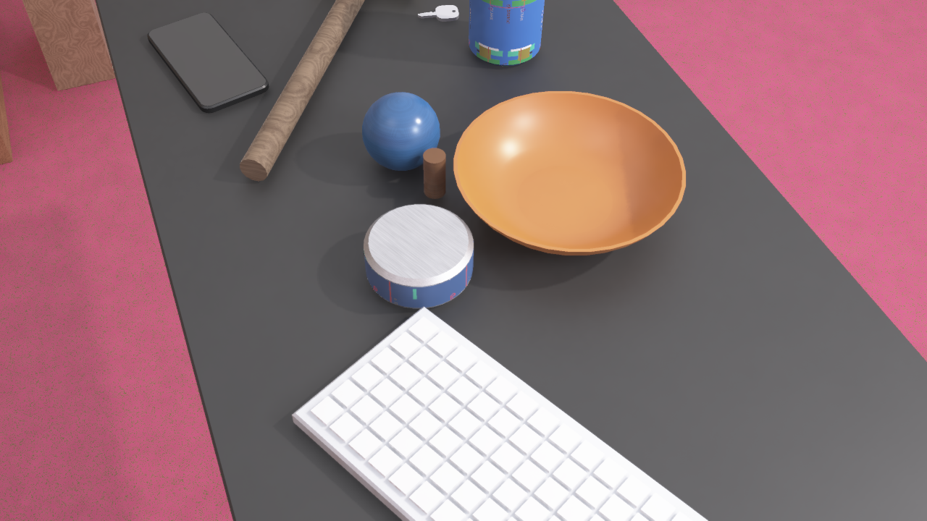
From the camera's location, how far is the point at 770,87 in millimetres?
2301

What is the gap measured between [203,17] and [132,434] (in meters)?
0.939

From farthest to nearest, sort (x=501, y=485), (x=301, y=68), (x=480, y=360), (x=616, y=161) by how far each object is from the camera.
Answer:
1. (x=301, y=68)
2. (x=616, y=161)
3. (x=480, y=360)
4. (x=501, y=485)

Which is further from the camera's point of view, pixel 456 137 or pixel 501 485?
pixel 456 137

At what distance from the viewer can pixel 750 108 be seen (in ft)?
7.381

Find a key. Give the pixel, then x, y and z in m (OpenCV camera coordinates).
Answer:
(442, 13), at (-0.021, -0.254, 0.982)

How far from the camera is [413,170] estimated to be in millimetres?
835

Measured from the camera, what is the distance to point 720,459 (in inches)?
25.74

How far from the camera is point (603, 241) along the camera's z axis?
2.530 ft

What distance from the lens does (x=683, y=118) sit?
88.5 centimetres

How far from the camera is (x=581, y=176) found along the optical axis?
0.827m

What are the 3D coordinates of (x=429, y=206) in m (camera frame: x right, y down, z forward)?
(-0.027, -0.043, 0.758)

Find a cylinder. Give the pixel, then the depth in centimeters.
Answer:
(434, 173), 79.0 centimeters

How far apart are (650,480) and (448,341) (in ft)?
0.567

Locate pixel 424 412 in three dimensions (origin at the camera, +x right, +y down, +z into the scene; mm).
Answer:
(-27, 104, 656)

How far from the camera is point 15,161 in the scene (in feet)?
6.890

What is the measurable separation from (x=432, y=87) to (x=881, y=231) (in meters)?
1.416

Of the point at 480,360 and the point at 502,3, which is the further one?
the point at 502,3

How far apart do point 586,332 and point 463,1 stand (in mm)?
441
